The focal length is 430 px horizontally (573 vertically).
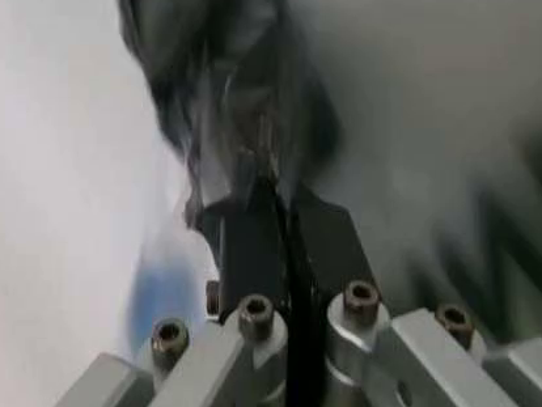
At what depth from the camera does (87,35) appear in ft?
0.744

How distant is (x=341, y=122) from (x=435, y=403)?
0.088 meters

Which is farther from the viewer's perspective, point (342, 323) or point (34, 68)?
point (34, 68)

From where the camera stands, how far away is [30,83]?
0.259 metres

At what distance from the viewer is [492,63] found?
4.73 inches

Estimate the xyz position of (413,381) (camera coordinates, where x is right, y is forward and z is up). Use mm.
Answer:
(24, 74, -22)

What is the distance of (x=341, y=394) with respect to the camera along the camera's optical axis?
9.0 centimetres

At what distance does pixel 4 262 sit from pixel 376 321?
0.349 meters

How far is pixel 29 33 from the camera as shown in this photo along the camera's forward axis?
0.247 metres

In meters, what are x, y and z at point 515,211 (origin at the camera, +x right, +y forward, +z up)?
(0.068, 0.126, -0.002)

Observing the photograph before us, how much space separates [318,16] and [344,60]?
0.57 inches

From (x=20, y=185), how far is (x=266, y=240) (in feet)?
0.860

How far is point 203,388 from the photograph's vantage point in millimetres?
68

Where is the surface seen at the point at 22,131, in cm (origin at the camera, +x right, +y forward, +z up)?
(-17.1, 27.7, 3.7)

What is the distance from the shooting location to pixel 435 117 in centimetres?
13.1

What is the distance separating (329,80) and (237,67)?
36mm

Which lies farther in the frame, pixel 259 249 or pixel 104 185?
pixel 104 185

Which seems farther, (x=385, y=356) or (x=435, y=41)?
(x=435, y=41)

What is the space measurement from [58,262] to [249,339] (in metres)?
0.265

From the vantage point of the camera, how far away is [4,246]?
0.332 metres

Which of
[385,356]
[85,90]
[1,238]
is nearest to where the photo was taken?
[385,356]

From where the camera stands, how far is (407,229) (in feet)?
0.467

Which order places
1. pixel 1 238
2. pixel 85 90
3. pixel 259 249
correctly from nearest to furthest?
pixel 259 249 < pixel 85 90 < pixel 1 238
